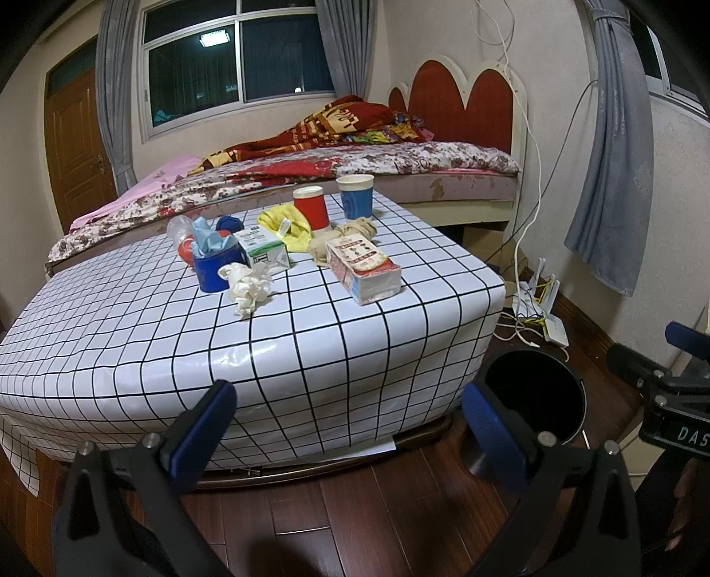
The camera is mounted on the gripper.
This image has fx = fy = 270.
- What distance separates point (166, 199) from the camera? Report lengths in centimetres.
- About 63.4 centimeters
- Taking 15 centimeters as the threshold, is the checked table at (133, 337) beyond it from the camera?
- Yes
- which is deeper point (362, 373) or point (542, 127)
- Point (542, 127)
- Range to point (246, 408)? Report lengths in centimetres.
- About 26.3 centimeters
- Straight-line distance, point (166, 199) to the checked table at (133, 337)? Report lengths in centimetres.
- About 57.1 centimeters
